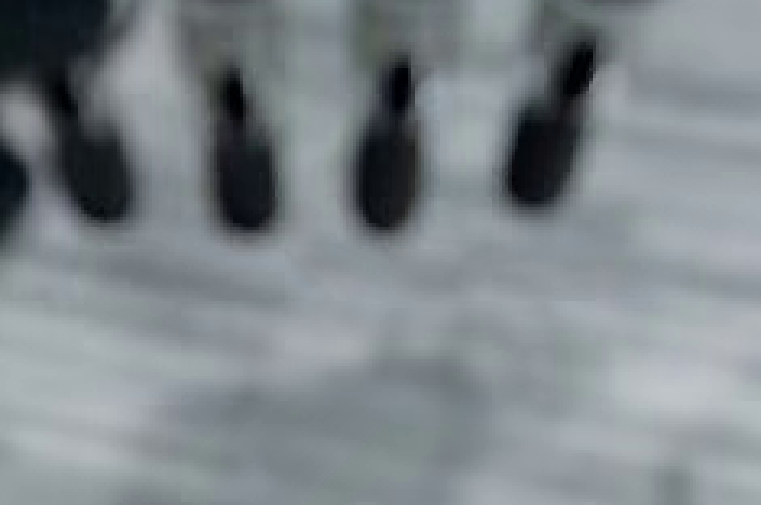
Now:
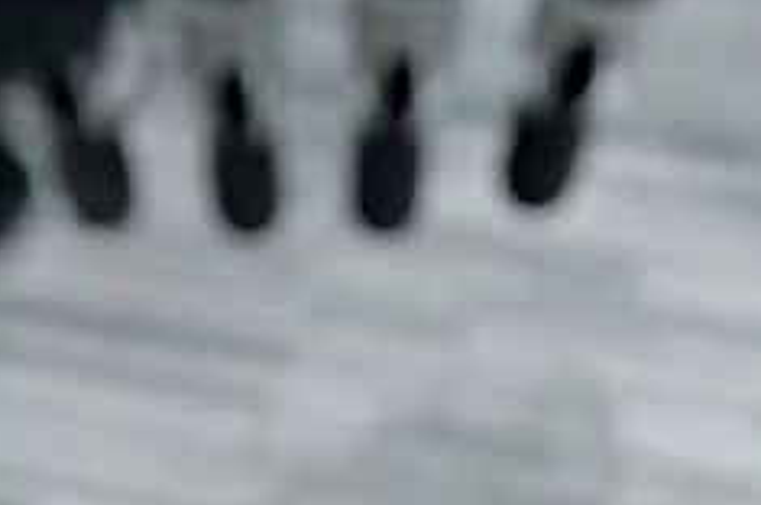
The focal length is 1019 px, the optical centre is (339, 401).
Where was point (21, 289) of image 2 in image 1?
hidden
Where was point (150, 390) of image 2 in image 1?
[143, 330]
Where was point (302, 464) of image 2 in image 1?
[296, 408]
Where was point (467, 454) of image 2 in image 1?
[461, 402]
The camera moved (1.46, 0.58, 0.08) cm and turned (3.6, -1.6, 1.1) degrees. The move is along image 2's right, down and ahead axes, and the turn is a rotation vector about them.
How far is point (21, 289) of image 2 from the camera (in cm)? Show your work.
Same point in image 1: hidden, so can't triangulate
Depth: about 72.6 cm
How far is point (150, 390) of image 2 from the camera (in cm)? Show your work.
Same point in image 1: (143, 330)
Lens distortion: small
Without the rotation = (143, 330) rotated by (-3.6, 1.6, -1.1) degrees = (172, 398)
Shift in x = 172 - 150 = 22 px
Pixels from centre = 172 - 339 = -167 px
Depth = (focal length * move right - pixels from centre * move ahead) / shift = (1019 * 1.46 - (-167) * 0.08) / 22 = (1487.74 - (-13.36)) / 22 = 1501.1 / 22 = 68.2 cm
